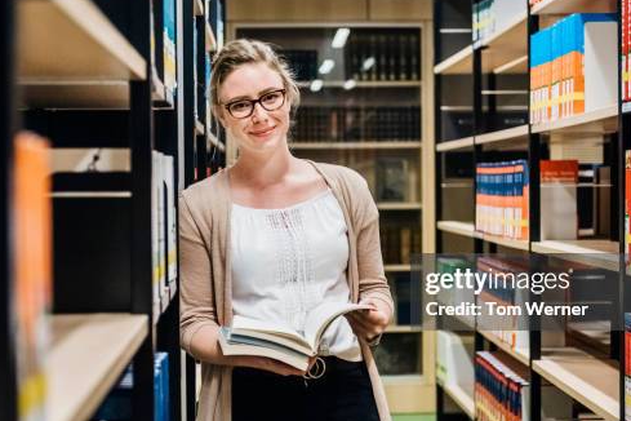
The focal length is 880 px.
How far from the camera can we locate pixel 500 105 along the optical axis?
4.70 metres

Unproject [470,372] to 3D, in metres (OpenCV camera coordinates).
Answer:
(0.79, 0.82, 4.44)

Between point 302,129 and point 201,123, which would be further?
point 302,129

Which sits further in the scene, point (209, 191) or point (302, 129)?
point (302, 129)

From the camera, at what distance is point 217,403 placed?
203 cm

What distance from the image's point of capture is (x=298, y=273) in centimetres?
208

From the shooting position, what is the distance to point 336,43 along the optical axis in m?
5.76

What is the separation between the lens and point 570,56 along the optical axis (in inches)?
108

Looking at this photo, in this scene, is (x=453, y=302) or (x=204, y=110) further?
(x=453, y=302)

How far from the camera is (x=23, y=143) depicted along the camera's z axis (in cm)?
68

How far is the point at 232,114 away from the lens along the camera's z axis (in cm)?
211

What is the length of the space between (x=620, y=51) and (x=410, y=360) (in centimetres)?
372

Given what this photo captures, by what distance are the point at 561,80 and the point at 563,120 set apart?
16cm

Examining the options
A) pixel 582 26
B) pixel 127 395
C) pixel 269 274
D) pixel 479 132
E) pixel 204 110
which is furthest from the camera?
pixel 479 132

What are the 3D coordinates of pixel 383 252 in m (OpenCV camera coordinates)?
(0.45, 0.27, 5.72)

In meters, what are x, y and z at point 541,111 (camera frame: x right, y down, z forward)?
(0.80, -0.35, 3.10)

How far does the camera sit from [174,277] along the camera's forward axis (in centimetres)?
198

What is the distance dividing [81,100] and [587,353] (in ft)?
7.70

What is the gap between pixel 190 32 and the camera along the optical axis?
260cm

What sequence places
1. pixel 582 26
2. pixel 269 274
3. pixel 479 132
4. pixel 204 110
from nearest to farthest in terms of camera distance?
pixel 269 274
pixel 582 26
pixel 204 110
pixel 479 132

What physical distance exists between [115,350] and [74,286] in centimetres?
34

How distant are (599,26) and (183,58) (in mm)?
1298

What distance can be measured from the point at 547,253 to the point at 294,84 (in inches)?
48.5
